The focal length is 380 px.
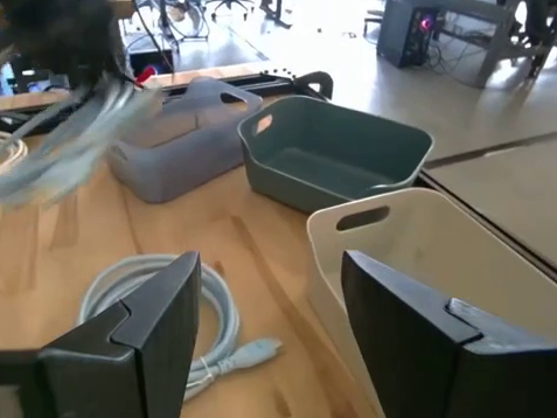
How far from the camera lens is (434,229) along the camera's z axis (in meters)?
0.37

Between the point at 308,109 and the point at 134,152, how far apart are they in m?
0.24

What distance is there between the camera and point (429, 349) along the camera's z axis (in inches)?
2.89

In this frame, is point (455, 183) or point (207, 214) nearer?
point (207, 214)

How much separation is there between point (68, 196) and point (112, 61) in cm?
22.9

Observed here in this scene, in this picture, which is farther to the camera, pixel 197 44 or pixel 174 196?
pixel 197 44

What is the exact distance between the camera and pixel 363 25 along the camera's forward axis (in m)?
4.28

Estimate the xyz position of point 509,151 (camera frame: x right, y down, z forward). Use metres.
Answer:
(1.415, -0.356, 2.449)

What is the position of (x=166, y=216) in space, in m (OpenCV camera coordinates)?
(-0.131, 0.009, 0.434)

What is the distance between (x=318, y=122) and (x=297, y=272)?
233 millimetres

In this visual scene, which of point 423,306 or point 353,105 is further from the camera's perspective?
point 353,105

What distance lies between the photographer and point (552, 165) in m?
2.34

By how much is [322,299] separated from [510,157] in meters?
2.50

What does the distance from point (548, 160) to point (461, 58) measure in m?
1.49

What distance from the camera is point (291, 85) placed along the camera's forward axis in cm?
71.9

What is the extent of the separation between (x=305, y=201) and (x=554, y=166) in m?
2.46

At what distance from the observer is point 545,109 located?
2933 millimetres

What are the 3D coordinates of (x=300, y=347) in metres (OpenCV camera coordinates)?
(0.018, 0.114, 0.317)

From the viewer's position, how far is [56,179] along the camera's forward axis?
319 millimetres

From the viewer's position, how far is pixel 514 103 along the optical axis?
9.891ft

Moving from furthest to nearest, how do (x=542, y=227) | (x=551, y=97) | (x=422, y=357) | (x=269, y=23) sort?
(x=269, y=23), (x=551, y=97), (x=542, y=227), (x=422, y=357)

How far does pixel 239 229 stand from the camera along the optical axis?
16.76 inches

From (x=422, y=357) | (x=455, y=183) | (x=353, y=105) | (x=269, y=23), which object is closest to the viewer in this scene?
(x=422, y=357)
